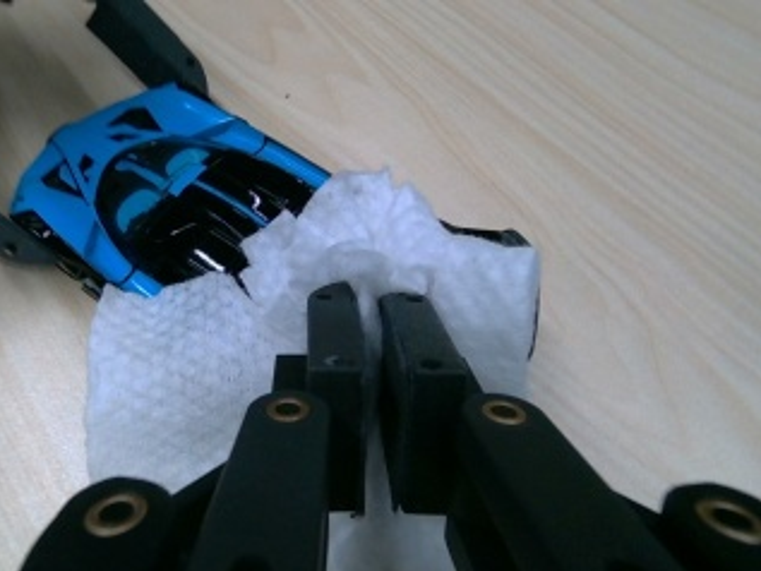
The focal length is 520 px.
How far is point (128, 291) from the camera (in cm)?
13.0
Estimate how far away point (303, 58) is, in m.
0.204
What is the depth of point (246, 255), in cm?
12.5
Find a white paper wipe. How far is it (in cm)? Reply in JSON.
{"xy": [186, 344], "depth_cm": 9.6}
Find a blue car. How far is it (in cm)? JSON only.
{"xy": [157, 181], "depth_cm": 14.6}
